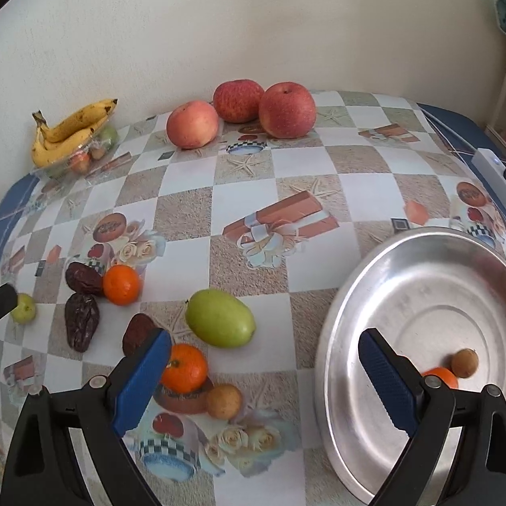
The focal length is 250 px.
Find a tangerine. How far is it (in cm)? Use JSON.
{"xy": [120, 283], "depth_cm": 17.6}
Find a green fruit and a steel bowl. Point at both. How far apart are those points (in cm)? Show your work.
Green fruit: at (216, 315), depth ≈ 15.0 cm
Steel bowl: at (436, 292), depth ≈ 17.1 cm
Difference across the image ≈ 17.7 cm
Depth difference = 17.1 - 15.0 = 2.1 cm
Total distance = √(difference across the image² + depth difference²) = √(17.7² + 2.1²) = 17.8 cm
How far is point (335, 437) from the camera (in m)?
0.11
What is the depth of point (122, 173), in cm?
28.5
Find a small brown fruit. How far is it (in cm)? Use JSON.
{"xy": [223, 398], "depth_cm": 13.5}
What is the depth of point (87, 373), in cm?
16.4
